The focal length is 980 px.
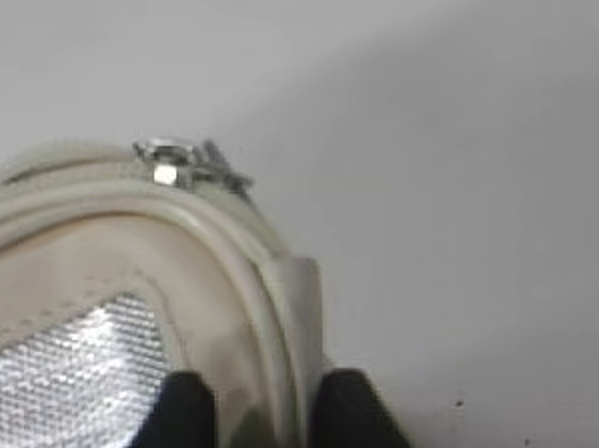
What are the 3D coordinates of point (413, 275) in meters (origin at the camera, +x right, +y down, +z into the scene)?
(0.034, 0.015, 0.291)

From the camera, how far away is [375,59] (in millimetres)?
318

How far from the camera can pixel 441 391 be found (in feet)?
0.910

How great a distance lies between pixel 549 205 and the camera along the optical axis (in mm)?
286

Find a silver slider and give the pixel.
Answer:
[177,169]

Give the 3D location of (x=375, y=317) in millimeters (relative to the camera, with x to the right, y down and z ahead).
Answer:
(22, 28, 290)

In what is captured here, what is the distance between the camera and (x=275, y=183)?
0.312 m

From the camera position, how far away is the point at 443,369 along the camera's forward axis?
0.279 meters

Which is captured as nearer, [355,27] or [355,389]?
[355,389]

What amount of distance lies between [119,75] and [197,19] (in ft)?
0.110

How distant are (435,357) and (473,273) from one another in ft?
0.089

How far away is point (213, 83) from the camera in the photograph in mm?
332

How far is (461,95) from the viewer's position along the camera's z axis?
1.002ft

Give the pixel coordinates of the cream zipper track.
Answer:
(271, 335)

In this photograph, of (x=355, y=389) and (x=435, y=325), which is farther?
(x=435, y=325)

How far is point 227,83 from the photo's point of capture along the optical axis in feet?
1.084

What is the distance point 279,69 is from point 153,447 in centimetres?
24.1

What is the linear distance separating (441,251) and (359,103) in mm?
57
